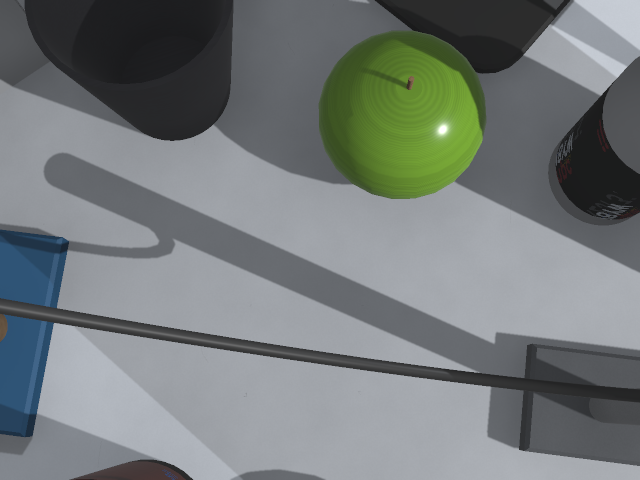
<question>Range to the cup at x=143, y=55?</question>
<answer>About 17.9 in.</answer>
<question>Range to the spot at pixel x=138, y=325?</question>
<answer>About 10.5 in.</answer>
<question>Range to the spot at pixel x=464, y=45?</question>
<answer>About 17.7 in.</answer>
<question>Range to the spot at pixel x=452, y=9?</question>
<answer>About 17.9 in.</answer>
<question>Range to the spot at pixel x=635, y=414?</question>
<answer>About 13.7 in.</answer>
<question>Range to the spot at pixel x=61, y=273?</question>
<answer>About 17.0 in.</answer>
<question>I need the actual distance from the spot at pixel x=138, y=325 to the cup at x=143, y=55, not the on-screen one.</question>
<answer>About 9.1 in.</answer>
